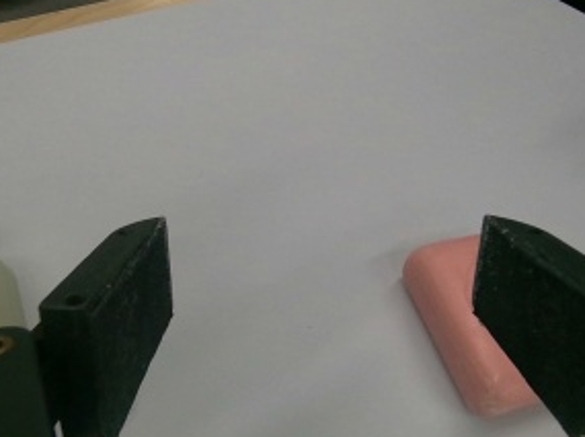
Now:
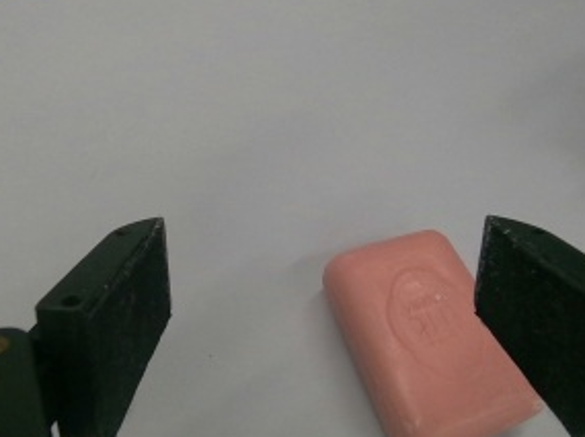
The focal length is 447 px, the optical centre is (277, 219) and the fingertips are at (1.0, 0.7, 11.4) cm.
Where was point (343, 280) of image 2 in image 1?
[424, 267]
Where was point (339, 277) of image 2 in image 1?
[420, 266]
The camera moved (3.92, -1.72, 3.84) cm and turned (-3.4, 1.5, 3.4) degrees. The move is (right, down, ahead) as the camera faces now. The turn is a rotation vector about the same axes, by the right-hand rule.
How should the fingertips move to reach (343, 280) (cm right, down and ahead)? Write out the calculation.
Same point in image 1: (424, 267)
Lens distortion: small
Corrected for the turn = (424, 267) rotated by (3.4, -1.5, -3.4) degrees = (412, 232)
Shift in x = 412 - 343 = 69 px
Pixels from centre = 412 - 277 = 135 px
Depth = (focal length * move right - pixels from centre * move ahead) / shift = (447 * 3.92 - 135 * 3.84) / 69 = (1752.24 - 518.4) / 69 = 1233.84 / 69 = 17.9 cm
Right of the camera = (x - centre x) * depth / focal length = (343 - 277) * 17.9 / 447 = 2.6 cm
Down from the camera = (y - centre y) * depth / focal length = (280 - 219) * 17.9 / 447 = 2.4 cm
Offset = (right, down, depth) - fingertips = (2.6, 2.4, 17.9) - (1.0, 0.7, 11.4) = (1.6, 1.7, 6.5) cm
Would the fingertips close on that exact spot? no
